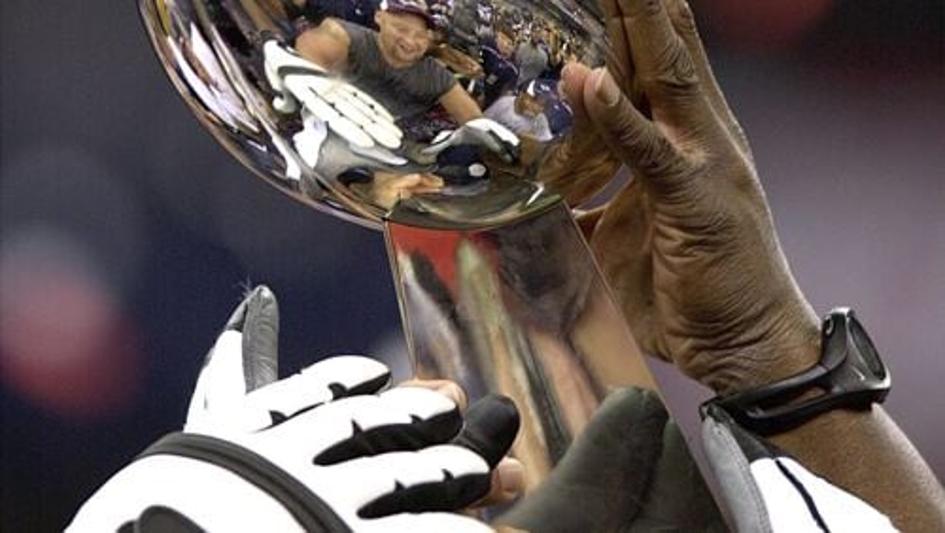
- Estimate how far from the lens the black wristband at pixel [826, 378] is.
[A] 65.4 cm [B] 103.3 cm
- [B] 103.3 cm
